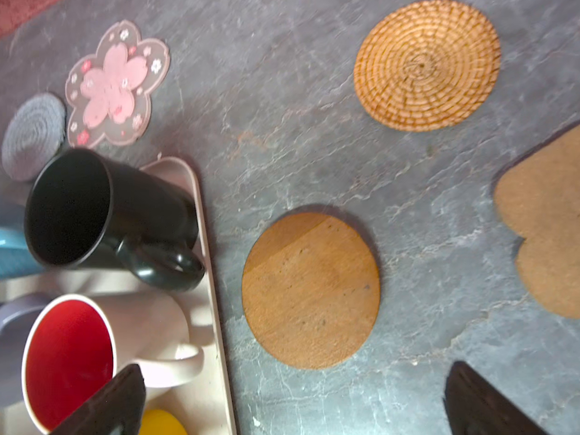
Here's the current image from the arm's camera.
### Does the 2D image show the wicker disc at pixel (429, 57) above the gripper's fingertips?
yes

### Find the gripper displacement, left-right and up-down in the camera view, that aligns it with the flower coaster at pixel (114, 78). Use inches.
left 8 and up 2

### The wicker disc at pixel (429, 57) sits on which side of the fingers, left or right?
right

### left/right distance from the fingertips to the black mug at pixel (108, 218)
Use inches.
left 5

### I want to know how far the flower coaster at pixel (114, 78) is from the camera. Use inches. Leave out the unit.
14

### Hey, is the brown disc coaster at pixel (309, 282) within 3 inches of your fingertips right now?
no

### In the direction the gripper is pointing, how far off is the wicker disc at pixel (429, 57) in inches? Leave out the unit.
8

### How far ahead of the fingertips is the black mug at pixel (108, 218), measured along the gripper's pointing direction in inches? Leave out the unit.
4

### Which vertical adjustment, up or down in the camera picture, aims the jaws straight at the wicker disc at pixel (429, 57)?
up

